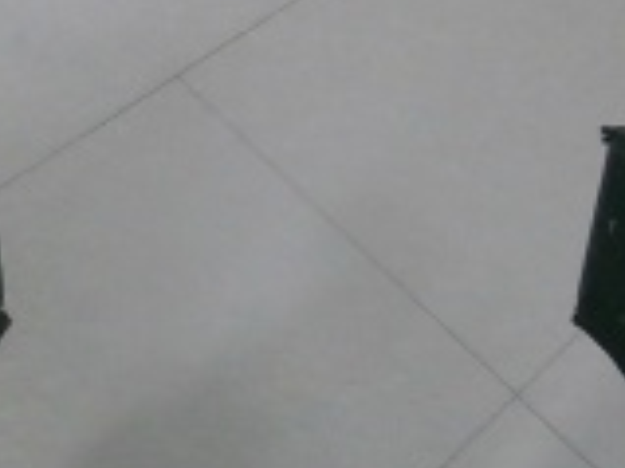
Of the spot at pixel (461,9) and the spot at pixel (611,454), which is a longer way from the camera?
The spot at pixel (461,9)

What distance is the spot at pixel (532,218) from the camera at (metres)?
About 0.171 m

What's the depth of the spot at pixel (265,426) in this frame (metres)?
About 0.143 m

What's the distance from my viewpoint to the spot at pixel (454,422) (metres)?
About 0.147 m

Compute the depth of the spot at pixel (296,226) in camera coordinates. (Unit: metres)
About 0.164 m

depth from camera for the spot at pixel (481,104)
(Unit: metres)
About 0.185 m

